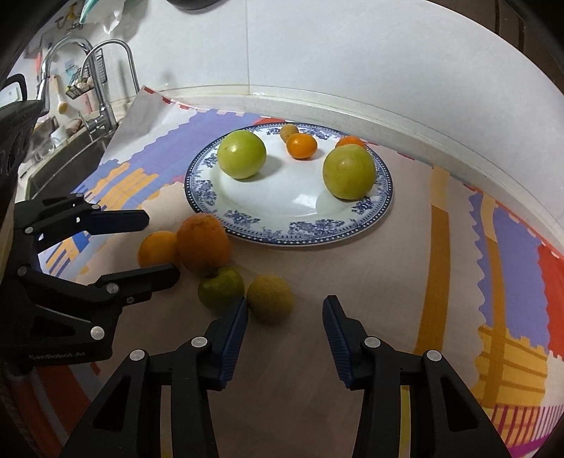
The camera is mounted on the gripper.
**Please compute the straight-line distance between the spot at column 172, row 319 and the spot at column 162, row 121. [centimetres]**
Roughly 42.2 centimetres

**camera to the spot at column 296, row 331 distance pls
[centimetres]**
Roughly 12.8 centimetres

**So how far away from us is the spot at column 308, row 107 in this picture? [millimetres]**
Roughly 271 millimetres

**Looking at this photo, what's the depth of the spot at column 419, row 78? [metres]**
Roughly 0.171 metres

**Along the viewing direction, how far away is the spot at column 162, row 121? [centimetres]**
Roughly 35.2 centimetres

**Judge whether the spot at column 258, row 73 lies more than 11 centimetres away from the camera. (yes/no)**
Yes

